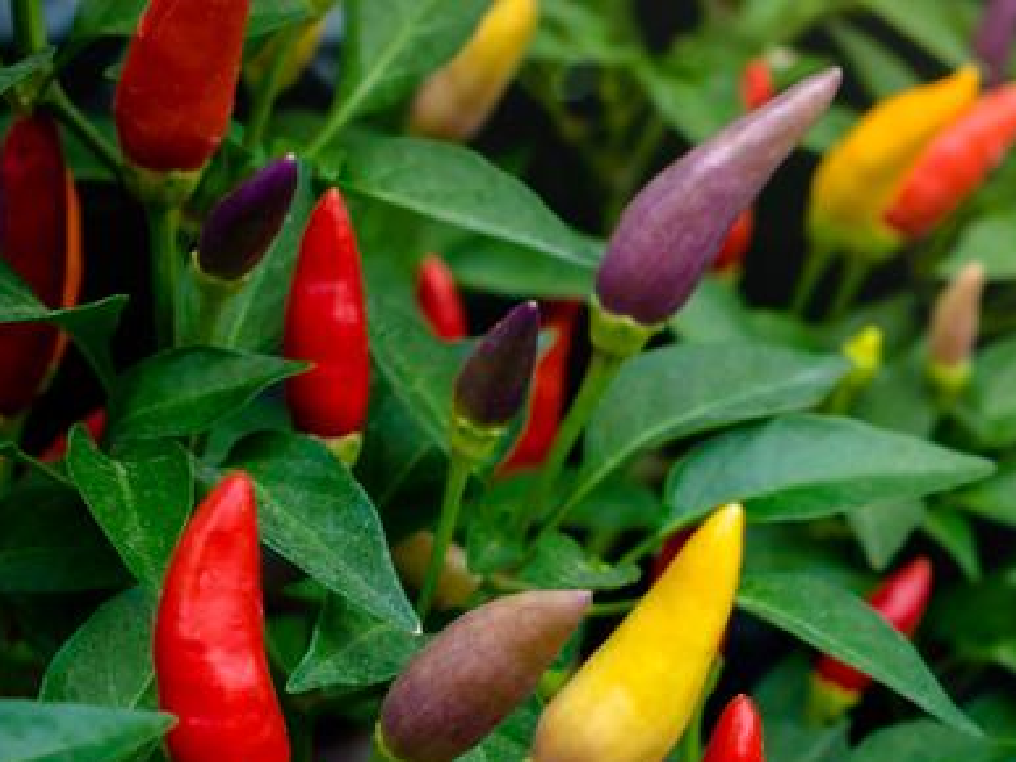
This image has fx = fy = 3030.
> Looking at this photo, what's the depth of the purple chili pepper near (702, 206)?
37.3 centimetres
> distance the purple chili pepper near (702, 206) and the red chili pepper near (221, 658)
8.8 centimetres
